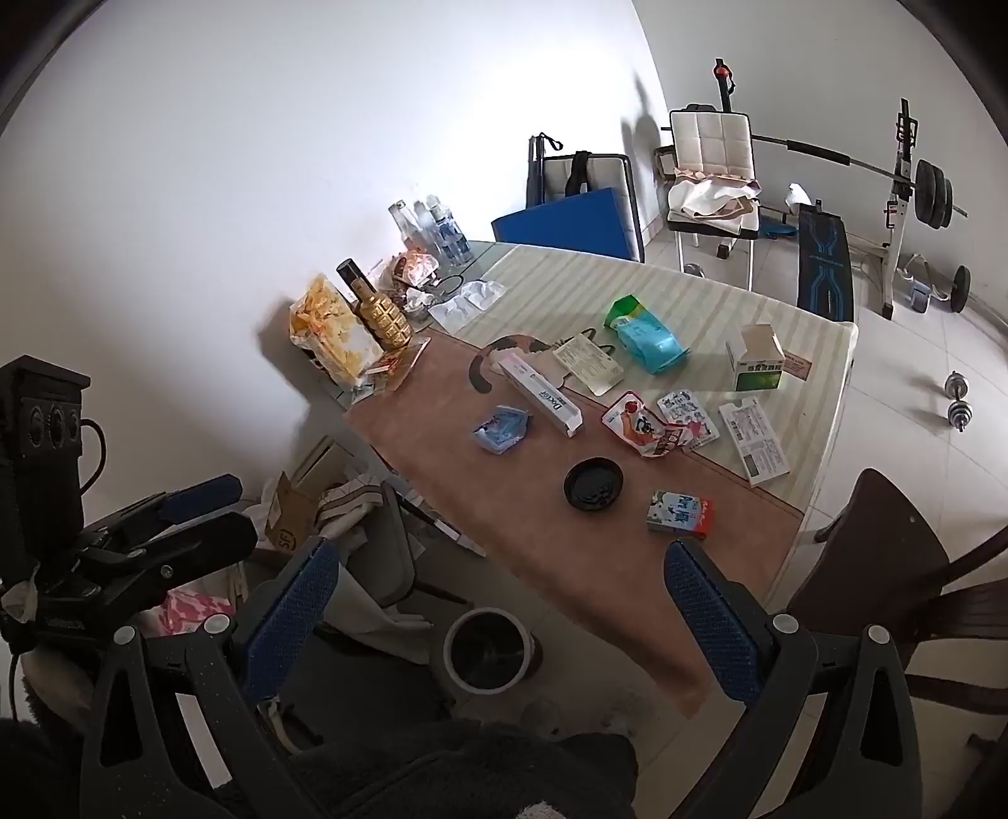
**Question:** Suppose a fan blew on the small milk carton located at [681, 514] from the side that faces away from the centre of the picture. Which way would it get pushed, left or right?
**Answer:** left

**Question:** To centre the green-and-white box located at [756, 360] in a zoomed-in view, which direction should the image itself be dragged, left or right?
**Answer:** left

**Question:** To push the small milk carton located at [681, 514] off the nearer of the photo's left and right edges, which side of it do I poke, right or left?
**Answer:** left

